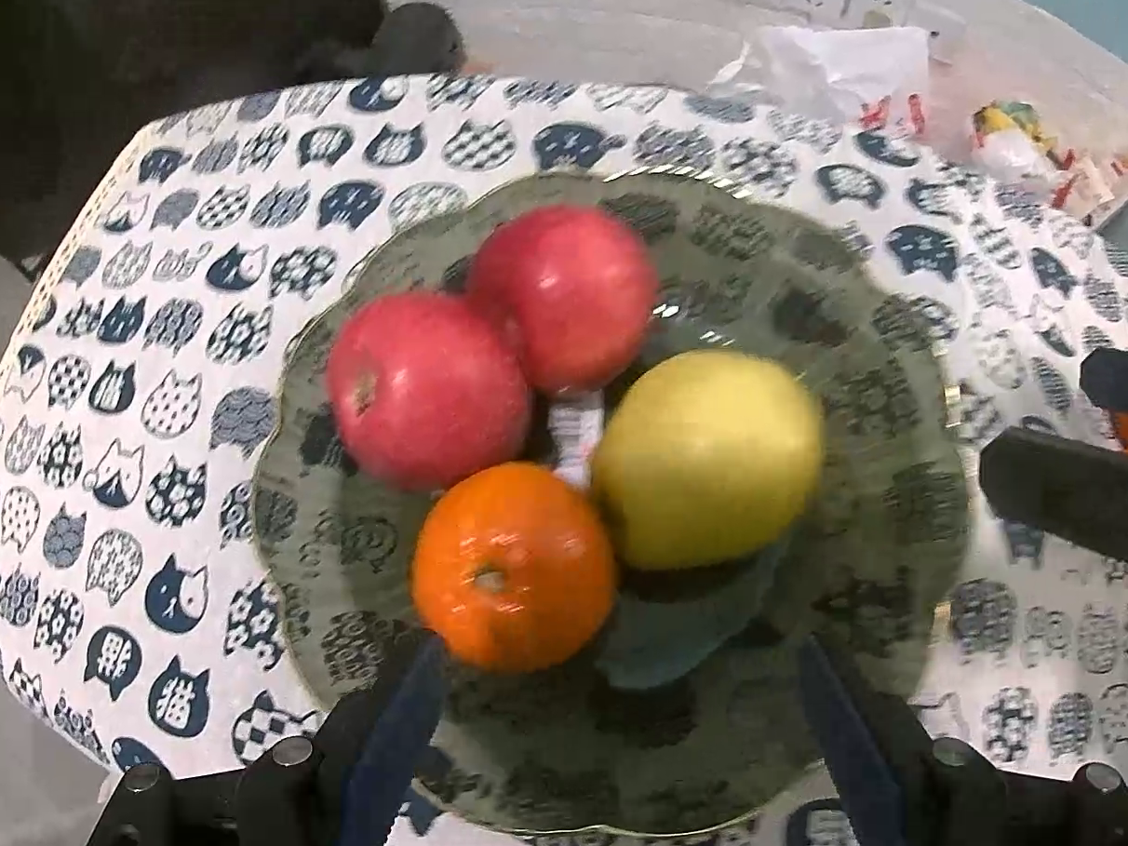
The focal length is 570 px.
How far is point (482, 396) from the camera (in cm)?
17.7
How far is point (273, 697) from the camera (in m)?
0.175
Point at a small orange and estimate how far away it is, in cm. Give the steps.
Location: (512, 560)
Edges: (446, 493), (581, 646)
Span in the image = sqrt((581 - 446)**2 + (646 - 493)**2) = 204 px
Actual span ~ 5.9 cm
Distance = focal length * actual span / span in the image = 570 * 5.9 / 204 = 16.5 cm
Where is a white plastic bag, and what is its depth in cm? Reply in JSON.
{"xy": [812, 73], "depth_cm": 51.8}
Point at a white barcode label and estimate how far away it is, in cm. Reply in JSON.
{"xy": [574, 422], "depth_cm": 22.9}
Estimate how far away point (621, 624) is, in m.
0.203
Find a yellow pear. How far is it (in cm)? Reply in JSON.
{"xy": [708, 455], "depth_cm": 16.1}
